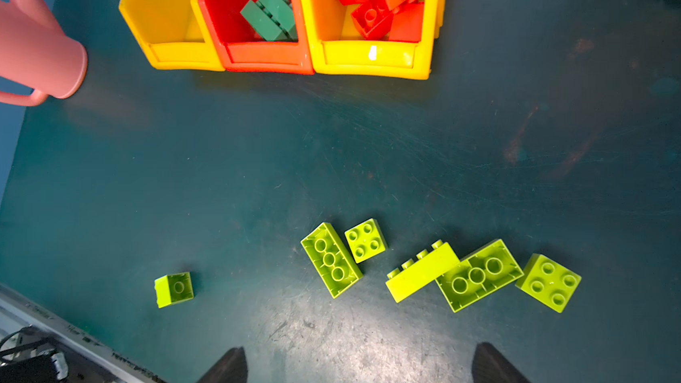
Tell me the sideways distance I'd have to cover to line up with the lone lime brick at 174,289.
left by 21.3 centimeters
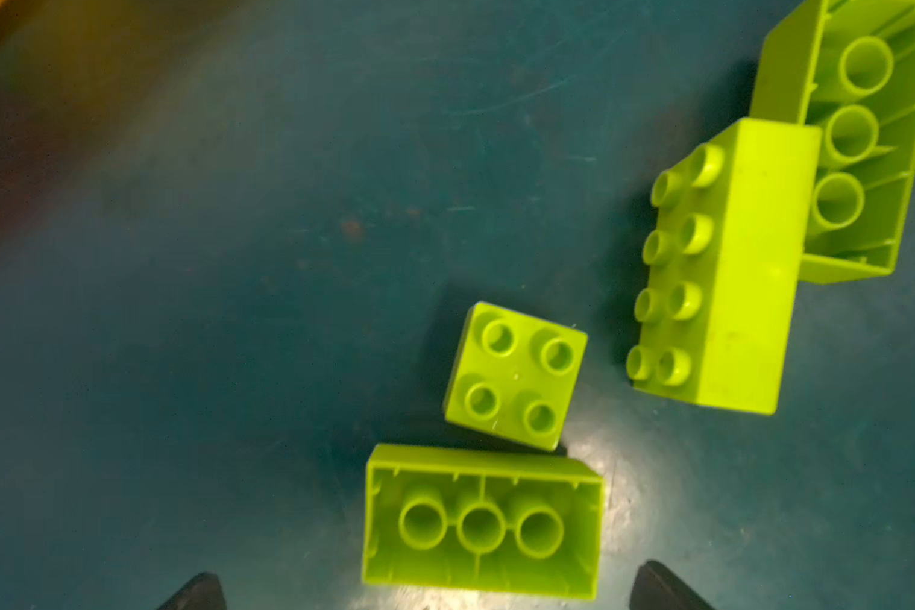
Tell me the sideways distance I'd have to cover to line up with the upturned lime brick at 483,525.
right by 1.6 centimeters
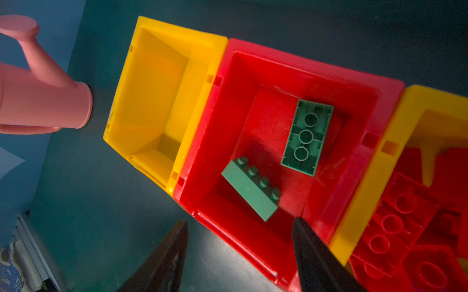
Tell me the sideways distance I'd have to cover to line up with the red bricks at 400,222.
right by 10.6 centimeters
